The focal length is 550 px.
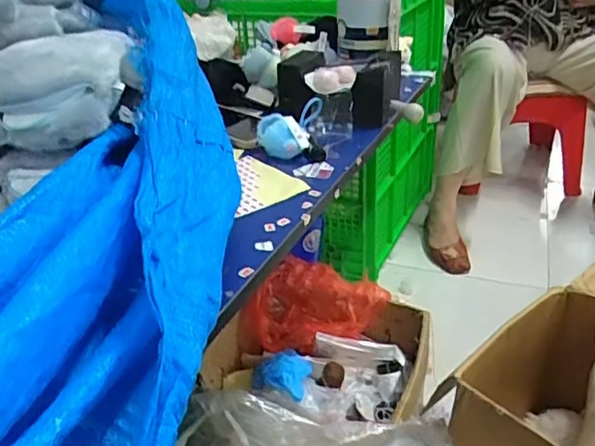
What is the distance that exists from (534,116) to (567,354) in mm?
921

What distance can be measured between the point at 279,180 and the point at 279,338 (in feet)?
1.22

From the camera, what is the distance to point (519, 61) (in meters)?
1.47

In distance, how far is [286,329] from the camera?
903mm

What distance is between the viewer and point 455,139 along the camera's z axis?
133.2 cm

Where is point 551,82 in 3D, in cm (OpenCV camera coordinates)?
(68.9, -38.3, 150.8)

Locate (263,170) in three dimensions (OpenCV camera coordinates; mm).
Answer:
(-38, -59, 613)

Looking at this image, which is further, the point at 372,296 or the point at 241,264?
the point at 372,296

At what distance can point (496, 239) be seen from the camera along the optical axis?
1448mm

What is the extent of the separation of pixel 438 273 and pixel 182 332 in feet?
3.72

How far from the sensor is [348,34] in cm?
81.0

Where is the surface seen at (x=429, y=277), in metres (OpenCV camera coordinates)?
(0.321, 0.131, 1.349)

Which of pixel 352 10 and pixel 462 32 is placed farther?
pixel 462 32

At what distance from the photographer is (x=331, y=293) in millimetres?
910

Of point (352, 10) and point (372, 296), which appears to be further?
point (372, 296)

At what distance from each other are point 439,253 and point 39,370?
4.002ft

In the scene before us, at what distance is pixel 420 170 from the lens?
156.3 centimetres

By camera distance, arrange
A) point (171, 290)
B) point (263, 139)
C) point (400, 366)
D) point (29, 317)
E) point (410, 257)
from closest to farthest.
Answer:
point (29, 317) < point (171, 290) < point (263, 139) < point (400, 366) < point (410, 257)

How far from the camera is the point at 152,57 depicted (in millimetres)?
468

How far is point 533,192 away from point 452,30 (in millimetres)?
566

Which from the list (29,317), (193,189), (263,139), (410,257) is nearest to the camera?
(29,317)

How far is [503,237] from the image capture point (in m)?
1.46

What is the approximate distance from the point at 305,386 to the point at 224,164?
0.44 m
